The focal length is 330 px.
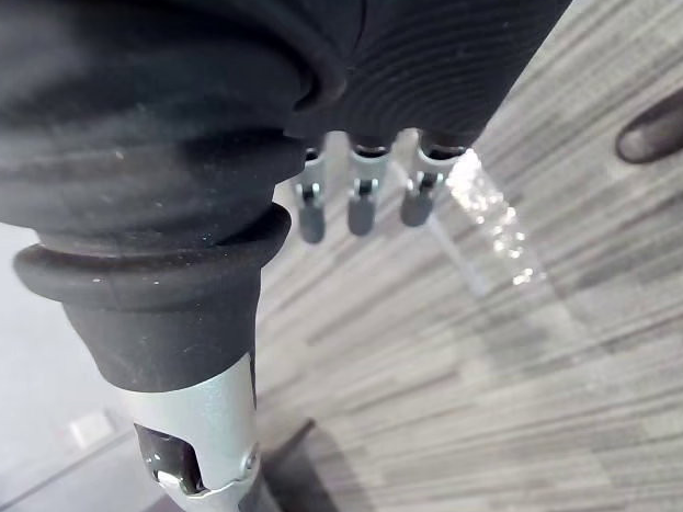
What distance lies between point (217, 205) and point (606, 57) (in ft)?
1.970

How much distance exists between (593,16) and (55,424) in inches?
54.42

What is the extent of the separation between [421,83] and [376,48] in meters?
0.015

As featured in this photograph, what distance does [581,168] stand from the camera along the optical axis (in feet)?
1.590

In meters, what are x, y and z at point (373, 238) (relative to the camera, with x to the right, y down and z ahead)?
(0.065, -0.035, 0.673)

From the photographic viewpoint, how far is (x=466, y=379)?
636 mm

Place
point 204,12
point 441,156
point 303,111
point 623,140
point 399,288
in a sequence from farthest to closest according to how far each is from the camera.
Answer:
point 399,288
point 623,140
point 441,156
point 303,111
point 204,12

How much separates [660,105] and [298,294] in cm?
70.6

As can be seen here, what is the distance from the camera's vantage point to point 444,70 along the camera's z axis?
0.229 ft

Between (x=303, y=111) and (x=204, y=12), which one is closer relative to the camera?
(x=204, y=12)

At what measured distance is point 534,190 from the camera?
519 mm

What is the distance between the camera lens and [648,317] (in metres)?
0.473

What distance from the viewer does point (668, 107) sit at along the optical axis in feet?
1.384

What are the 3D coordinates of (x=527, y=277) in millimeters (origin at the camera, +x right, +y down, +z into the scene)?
(303, 36, 541)

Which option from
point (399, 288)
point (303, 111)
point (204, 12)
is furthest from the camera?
point (399, 288)

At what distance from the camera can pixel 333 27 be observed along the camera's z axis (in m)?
0.049

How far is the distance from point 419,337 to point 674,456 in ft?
1.373

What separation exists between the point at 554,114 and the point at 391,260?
341 mm

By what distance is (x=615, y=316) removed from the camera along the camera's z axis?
493 mm

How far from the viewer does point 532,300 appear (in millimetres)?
545

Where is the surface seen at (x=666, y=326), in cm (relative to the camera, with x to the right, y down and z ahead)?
(45.9, 10.0, 46.4)

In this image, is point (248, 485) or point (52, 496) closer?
point (248, 485)

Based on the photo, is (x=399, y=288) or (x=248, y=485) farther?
(x=399, y=288)
